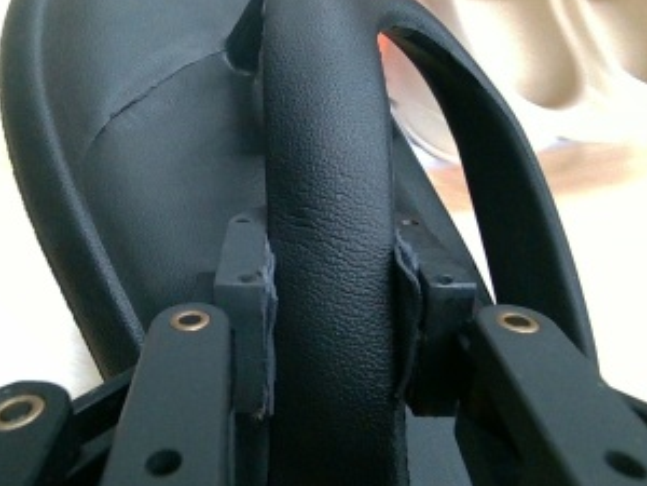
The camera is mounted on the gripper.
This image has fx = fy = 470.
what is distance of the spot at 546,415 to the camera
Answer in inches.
Looks like 2.3 in.
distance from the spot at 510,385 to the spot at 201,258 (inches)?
Close to 2.5 in.
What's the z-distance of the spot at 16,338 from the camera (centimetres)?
The depth is 15.8 cm.
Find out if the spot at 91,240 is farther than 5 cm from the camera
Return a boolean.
true
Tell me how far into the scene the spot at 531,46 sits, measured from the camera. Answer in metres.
Somewhere near 0.261 m.
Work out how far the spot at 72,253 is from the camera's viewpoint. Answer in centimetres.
That's 8.6 cm.
